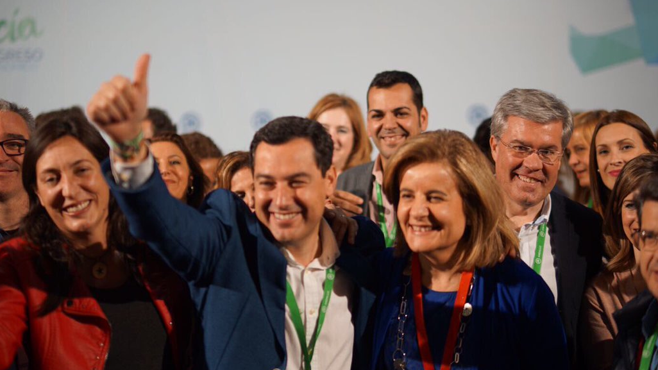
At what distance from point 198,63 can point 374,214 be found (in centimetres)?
286

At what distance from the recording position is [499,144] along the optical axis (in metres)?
3.42

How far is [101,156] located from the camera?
243cm

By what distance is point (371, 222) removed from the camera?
118 inches

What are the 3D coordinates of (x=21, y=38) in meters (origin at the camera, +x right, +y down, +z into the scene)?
(-2.77, -1.32, 6.69)

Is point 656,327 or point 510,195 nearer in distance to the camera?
point 656,327

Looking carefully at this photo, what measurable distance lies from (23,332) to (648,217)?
1.92 meters

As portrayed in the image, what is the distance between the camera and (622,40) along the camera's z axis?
238 inches

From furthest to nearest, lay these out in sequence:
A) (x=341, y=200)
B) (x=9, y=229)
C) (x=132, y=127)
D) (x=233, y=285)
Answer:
(x=341, y=200)
(x=9, y=229)
(x=233, y=285)
(x=132, y=127)

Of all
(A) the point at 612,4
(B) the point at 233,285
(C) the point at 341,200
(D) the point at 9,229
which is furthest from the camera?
(A) the point at 612,4

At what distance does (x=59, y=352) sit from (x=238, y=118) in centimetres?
427

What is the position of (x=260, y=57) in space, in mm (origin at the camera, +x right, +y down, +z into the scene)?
(-587, -1096, 6401)

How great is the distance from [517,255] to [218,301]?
1.06m

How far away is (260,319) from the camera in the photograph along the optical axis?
2.44 meters

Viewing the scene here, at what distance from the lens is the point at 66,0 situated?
21.6 feet

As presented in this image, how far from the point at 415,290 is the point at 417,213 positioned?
0.96ft

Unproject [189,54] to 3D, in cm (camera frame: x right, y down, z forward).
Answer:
(-121, -113, 646)

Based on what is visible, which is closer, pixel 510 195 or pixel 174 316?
pixel 174 316

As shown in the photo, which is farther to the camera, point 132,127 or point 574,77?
point 574,77

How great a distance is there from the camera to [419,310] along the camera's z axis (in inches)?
99.4

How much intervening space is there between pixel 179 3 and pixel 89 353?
466 centimetres

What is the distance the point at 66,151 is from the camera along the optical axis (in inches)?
93.1

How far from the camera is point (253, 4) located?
21.0 feet
